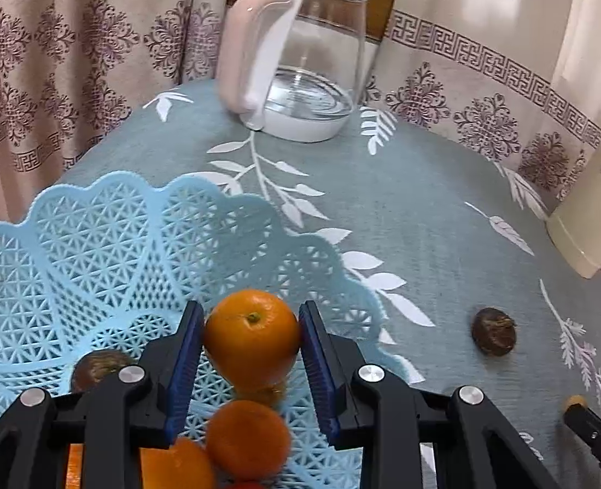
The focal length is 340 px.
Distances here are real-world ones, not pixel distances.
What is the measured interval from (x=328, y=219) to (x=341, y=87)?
193mm

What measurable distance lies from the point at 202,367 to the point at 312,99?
0.301 meters

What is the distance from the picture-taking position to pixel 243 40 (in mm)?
252

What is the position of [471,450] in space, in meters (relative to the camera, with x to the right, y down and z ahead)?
(0.038, 0.043, 0.055)

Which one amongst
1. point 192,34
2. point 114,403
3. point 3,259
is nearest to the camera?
point 114,403

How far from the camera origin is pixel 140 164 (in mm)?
251

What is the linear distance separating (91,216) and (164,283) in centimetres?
5.7

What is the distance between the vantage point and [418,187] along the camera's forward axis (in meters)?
0.362

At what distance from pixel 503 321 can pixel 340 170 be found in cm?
21.5

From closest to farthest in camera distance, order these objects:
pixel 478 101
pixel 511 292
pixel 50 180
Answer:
pixel 511 292
pixel 478 101
pixel 50 180

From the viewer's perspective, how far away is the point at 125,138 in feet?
0.892

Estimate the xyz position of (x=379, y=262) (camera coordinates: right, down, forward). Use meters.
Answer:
(0.063, 0.015, 0.263)

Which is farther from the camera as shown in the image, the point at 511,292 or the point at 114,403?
the point at 511,292

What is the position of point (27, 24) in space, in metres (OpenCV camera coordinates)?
(-0.492, -0.413, 0.368)

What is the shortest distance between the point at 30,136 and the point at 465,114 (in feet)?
2.869

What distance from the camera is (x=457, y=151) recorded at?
18.79 inches

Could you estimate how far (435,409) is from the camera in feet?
0.249

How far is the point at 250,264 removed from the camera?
19.2 centimetres

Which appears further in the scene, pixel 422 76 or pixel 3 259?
pixel 422 76

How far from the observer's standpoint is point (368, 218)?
297 millimetres

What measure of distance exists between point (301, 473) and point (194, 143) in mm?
283

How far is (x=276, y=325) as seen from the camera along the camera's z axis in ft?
0.353
